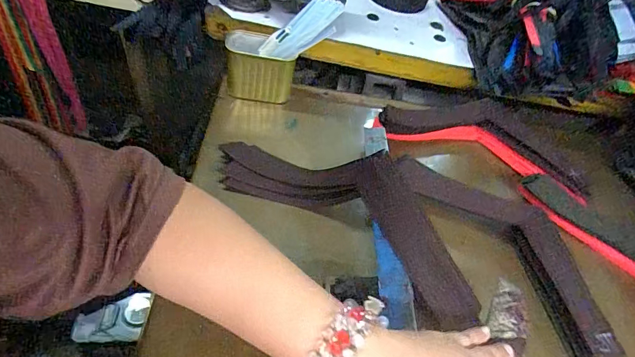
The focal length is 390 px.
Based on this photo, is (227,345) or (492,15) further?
(492,15)

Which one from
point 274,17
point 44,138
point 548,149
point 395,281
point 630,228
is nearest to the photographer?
point 44,138

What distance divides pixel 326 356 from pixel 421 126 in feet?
1.340

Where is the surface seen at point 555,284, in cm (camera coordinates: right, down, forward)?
(26.9, 11.9, 44.0)

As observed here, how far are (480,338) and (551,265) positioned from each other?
0.697 feet

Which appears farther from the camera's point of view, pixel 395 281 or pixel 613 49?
pixel 613 49

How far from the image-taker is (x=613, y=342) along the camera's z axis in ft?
1.246

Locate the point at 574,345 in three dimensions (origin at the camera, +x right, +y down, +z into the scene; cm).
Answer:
(26.0, 16.9, 39.4)

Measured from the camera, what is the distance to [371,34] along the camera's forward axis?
24.72 inches

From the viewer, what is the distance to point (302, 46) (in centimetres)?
50.8

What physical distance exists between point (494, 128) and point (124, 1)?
0.621 metres

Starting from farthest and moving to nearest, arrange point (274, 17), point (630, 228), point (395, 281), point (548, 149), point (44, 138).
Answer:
point (274, 17), point (548, 149), point (630, 228), point (395, 281), point (44, 138)

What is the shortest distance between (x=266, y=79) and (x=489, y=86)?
0.328 m

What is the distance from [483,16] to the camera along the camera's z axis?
2.103 ft

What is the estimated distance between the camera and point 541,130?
57.5 centimetres

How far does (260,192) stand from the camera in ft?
1.582

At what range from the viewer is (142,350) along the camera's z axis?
33.9 centimetres

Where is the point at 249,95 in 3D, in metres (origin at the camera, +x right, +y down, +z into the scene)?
(-0.103, -0.126, 0.591)

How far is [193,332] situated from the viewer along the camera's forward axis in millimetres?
355

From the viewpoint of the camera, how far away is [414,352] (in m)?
0.241

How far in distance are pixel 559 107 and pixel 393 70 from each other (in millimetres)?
252

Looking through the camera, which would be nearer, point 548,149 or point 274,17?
point 548,149

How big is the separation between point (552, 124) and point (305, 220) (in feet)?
1.313
